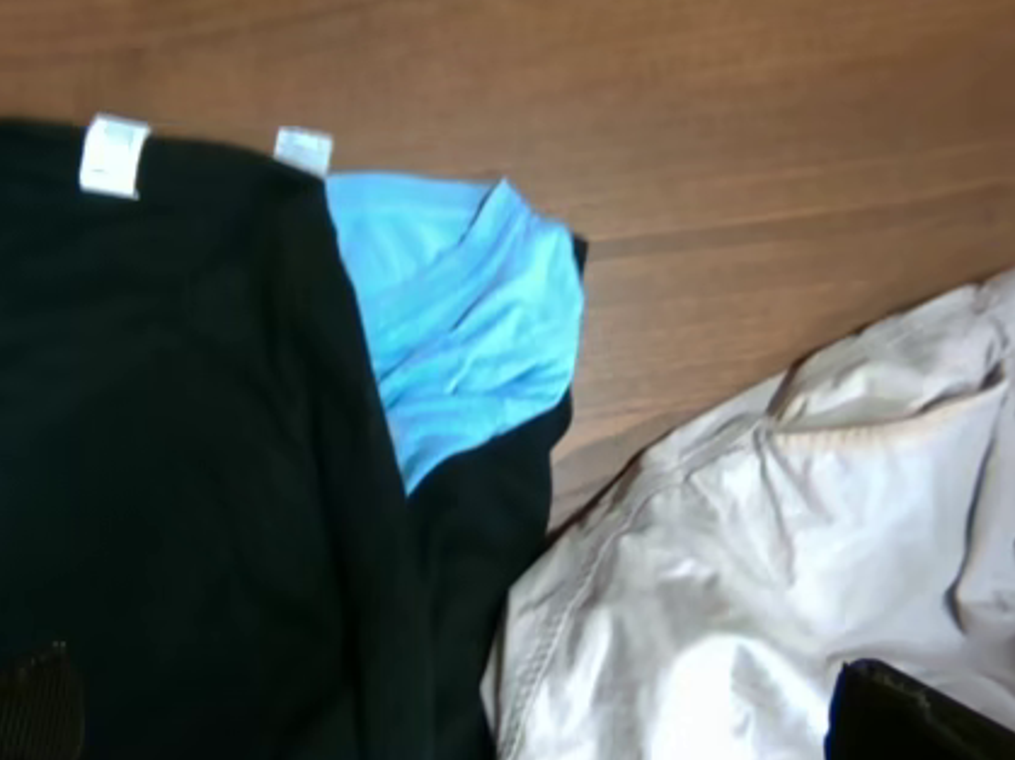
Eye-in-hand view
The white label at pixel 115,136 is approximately 26 mm in width.
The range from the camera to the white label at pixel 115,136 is 362 mm.
